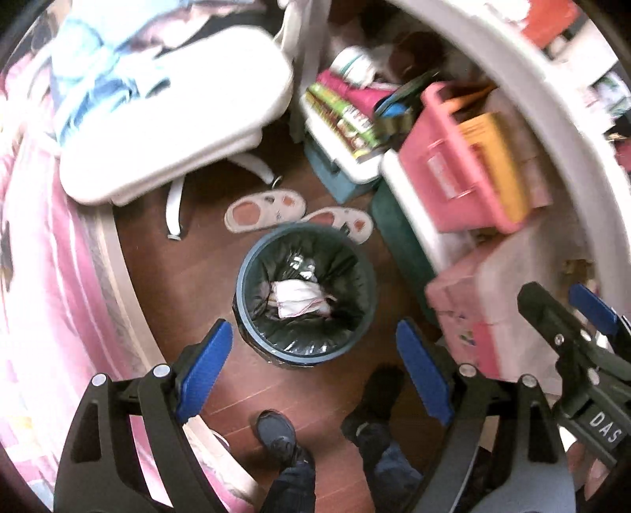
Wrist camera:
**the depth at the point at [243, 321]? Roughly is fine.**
~426mm

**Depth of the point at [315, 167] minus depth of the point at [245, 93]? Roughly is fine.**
~490mm

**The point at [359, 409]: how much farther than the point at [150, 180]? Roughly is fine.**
~338mm

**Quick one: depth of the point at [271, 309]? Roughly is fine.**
~563mm

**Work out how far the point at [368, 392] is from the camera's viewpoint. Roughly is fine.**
~703mm

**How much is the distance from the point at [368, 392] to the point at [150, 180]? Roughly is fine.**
~834mm

